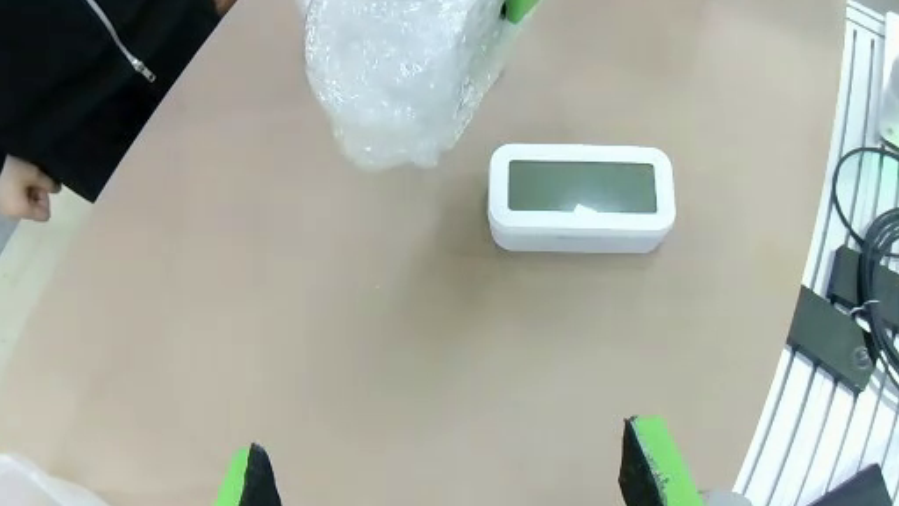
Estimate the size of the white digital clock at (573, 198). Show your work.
Actual span ~ 13.6 cm
Endpoints: (489, 198), (673, 198)
Apparent span = 673 - 489 = 184 px
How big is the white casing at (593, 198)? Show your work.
Actual span ~ 13.6 cm
Endpoints: (489, 198), (673, 198)
Apparent span = 673 - 489 = 184 px
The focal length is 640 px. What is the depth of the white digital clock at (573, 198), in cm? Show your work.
Distance = focal length * actual span / apparent span = 640 * 13.6 / 184 = 47.3 cm
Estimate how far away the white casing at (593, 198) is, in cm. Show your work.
Distance = focal length * actual span / apparent span = 640 * 13.6 / 184 = 47.3 cm
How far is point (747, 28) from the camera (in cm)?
52.8
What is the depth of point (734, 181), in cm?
48.0
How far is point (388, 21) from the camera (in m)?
0.190
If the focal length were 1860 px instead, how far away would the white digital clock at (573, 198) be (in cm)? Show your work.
Distance = focal length * actual span / apparent span = 1860 * 13.6 / 184 = 137.5 cm
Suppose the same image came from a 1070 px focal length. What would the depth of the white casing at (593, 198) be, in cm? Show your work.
Distance = focal length * actual span / apparent span = 1070 * 13.6 / 184 = 79.1 cm
